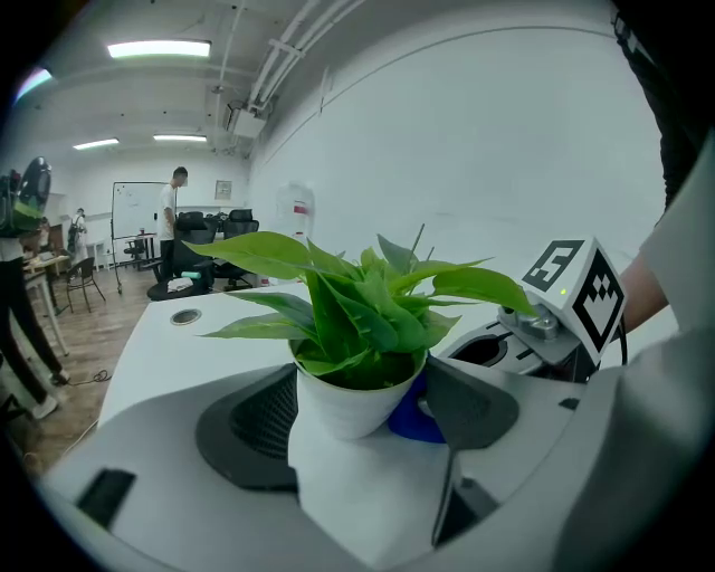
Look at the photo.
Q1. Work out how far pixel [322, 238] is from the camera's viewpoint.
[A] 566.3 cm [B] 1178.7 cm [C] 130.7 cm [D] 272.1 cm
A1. [C] 130.7 cm

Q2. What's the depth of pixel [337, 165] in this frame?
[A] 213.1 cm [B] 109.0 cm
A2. [B] 109.0 cm

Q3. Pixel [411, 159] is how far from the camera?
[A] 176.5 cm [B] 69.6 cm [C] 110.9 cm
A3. [B] 69.6 cm

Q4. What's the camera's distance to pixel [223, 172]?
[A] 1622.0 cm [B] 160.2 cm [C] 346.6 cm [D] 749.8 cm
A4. [C] 346.6 cm

